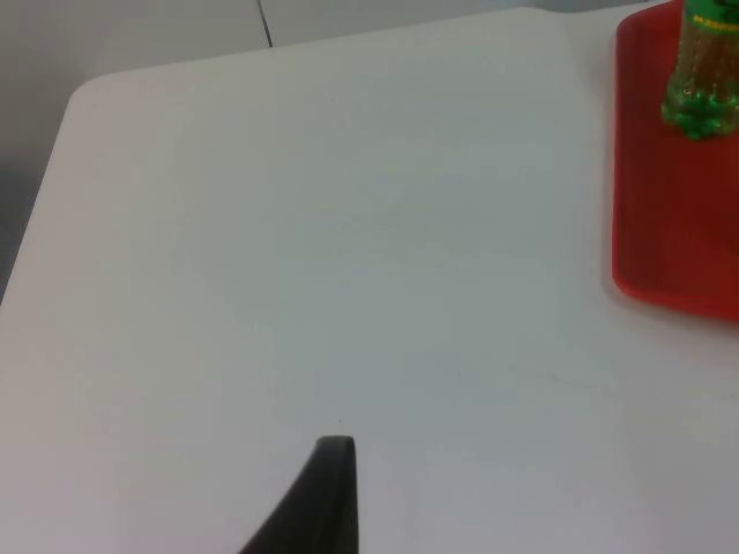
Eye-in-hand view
distance camera to the spot at pixel column 417, row 513 (cm): 40.8
camera depth of the spot at pixel column 192, row 159 (cm): 64.1
distance from camera to the spot at pixel column 411, row 479 (cm): 42.2
larger camera distance the spot at pixel column 448, row 412 or the spot at pixel column 470, row 174: spot at pixel column 470, row 174
